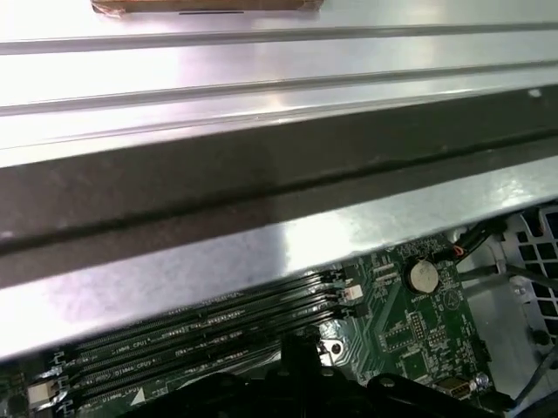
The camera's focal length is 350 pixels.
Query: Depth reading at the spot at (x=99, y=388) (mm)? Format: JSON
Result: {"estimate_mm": 160}
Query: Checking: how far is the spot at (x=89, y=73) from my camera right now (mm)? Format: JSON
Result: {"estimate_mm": 210}
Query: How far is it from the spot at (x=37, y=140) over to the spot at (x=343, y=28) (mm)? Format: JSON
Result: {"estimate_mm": 225}
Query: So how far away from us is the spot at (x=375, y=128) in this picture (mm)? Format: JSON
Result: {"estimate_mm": 46}
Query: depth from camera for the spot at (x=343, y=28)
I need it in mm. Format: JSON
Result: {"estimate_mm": 265}
